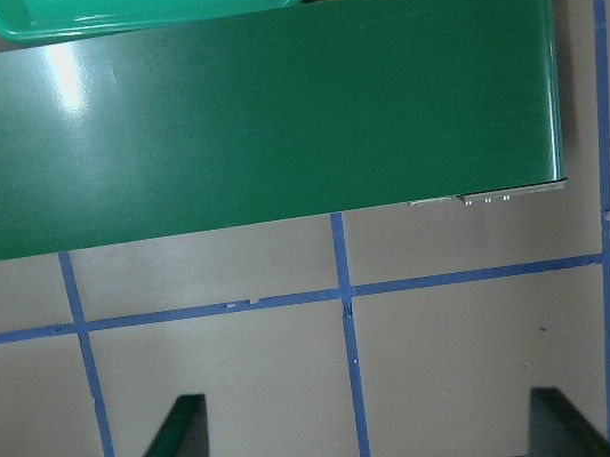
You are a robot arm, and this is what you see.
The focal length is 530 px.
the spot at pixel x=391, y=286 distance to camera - 18.9 inches
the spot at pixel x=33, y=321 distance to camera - 19.8 inches
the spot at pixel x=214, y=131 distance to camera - 15.2 inches
